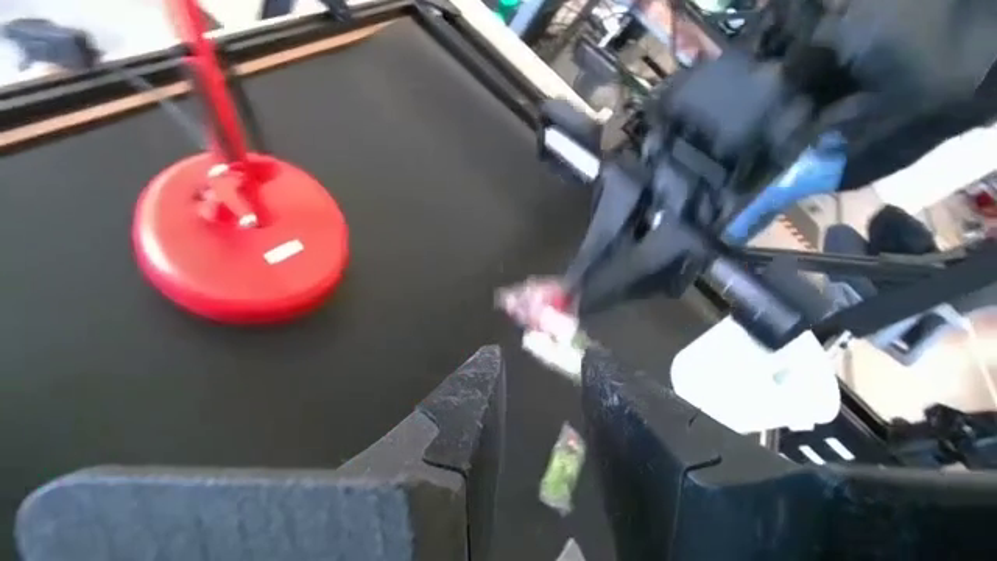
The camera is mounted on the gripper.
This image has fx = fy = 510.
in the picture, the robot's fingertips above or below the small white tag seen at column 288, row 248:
below
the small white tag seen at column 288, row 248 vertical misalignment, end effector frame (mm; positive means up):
-51
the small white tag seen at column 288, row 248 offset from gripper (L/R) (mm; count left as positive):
175
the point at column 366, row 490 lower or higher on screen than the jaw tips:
lower
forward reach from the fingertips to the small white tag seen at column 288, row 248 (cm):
27.6
